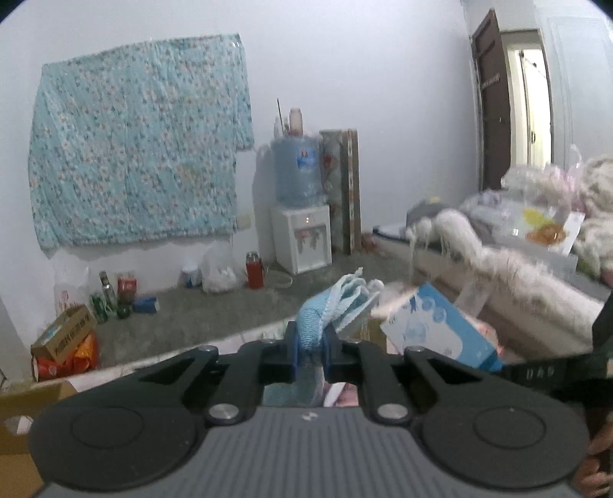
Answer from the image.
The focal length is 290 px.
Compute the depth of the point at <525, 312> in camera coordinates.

31.0 cm

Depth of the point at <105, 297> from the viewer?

117.7 cm

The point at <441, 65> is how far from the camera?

172.2 cm

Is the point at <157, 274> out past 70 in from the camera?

no

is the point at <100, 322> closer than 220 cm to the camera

yes

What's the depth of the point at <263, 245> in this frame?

164.4 cm

